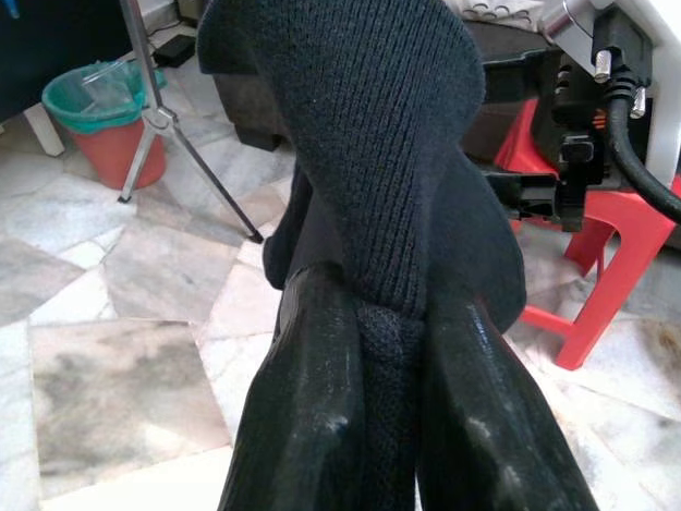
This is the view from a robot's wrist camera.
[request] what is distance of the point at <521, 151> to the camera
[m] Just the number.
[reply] 0.789
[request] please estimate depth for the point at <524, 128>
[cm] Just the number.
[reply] 82.5
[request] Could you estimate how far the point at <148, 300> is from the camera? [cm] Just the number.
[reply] 101.6
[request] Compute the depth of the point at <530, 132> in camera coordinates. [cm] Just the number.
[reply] 80.5
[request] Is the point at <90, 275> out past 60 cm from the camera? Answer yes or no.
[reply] yes
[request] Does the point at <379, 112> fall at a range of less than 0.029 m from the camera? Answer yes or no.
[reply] no
